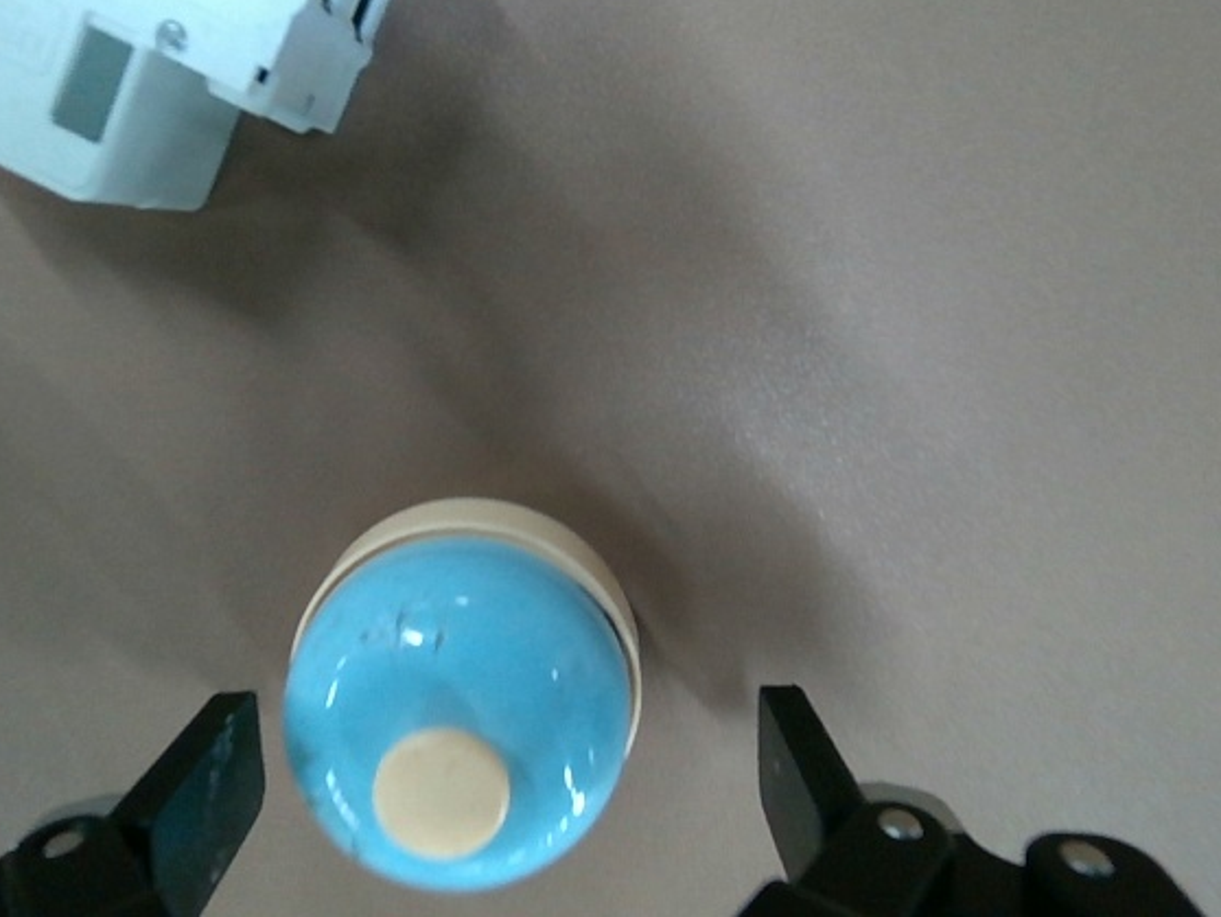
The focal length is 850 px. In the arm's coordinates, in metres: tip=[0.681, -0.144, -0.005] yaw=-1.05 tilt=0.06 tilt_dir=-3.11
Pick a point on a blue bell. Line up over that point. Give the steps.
Blue bell: at (456, 690)
Going straight down, the gripper lands at: (509, 703)
Error right in the picture ~ -0.005 m
Error up in the picture ~ 0.022 m
Picture right, in the arm's axes = (cos(yaw), sin(yaw)) = (cos(-1.05), sin(-1.05)) = (0.498, -0.867)
Picture up, in the arm's axes = (-sin(yaw), cos(yaw)) = (0.867, 0.498)
Move = error right * picture right + error up * picture up = -0.005 * (0.498, -0.867) + 0.022 * (0.867, 0.498) = (0.017, 0.015) m
Goal = tip + move = (0.681, -0.144) + (0.017, 0.015) = (0.698, -0.129) m
Length of the move = sqrt(0.017**2 + 0.015**2) = 0.023 m
Lined up before the move (within 0.02 m)? 0.023 >= 0.02, so no
